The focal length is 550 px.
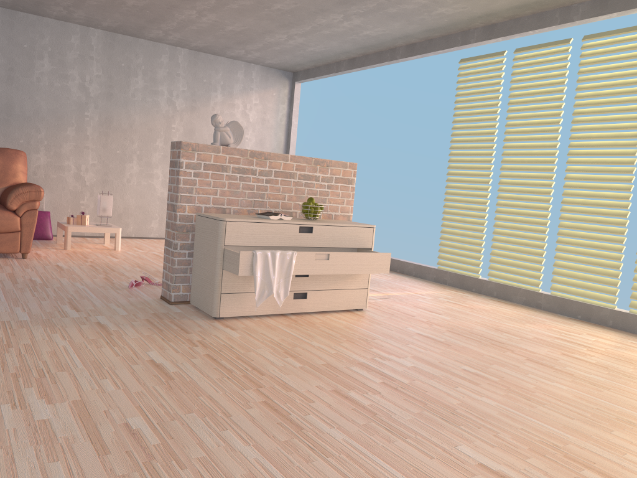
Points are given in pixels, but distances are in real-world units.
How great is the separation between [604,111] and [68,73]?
560 centimetres

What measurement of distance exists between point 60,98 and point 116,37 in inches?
39.6

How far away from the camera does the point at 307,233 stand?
140 inches

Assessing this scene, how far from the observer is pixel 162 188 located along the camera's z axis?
7.15 metres

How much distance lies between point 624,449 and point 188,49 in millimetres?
6653

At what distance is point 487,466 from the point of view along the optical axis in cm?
176

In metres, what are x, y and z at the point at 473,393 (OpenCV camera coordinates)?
(0.68, 0.68, 2.42)

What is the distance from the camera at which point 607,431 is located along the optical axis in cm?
213

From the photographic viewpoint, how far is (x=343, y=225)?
371 centimetres

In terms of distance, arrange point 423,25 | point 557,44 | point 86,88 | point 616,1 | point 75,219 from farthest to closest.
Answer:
point 86,88, point 75,219, point 423,25, point 557,44, point 616,1

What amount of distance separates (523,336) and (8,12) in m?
6.11

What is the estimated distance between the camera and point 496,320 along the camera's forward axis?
3.98 meters

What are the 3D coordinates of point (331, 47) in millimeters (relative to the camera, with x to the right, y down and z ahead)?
(155, -2216, 6391)

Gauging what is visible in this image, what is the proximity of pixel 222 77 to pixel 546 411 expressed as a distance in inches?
248

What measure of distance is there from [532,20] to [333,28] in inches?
75.7

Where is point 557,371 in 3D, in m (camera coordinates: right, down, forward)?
(1.24, 0.69, 2.87)

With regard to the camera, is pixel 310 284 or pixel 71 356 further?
pixel 310 284

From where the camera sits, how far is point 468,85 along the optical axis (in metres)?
5.33

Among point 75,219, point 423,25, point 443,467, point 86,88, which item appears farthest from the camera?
point 86,88

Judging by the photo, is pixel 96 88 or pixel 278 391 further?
pixel 96 88

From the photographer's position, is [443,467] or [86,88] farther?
[86,88]

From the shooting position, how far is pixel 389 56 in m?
6.23

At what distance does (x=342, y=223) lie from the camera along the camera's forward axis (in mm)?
3804
